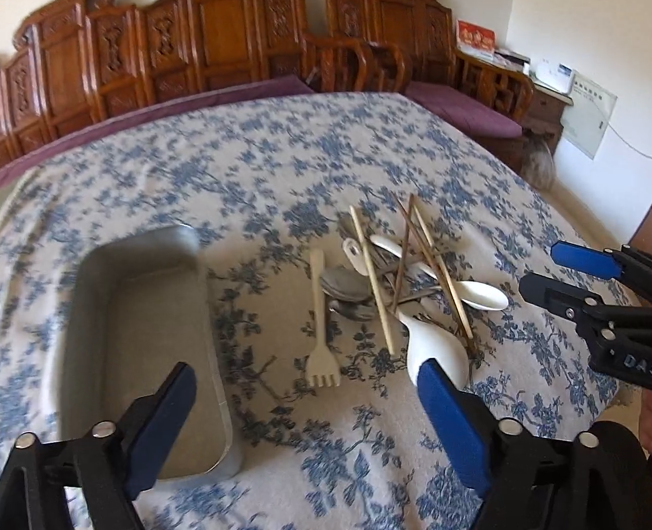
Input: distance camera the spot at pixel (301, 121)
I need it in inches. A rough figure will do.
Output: roughly 21 in
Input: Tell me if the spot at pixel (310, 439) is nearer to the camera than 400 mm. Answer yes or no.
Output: yes
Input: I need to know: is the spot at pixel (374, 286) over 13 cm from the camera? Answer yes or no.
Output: yes
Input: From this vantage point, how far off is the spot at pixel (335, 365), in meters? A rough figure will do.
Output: roughly 0.23 m
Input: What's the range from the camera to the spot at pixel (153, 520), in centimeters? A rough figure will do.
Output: roughly 13 cm
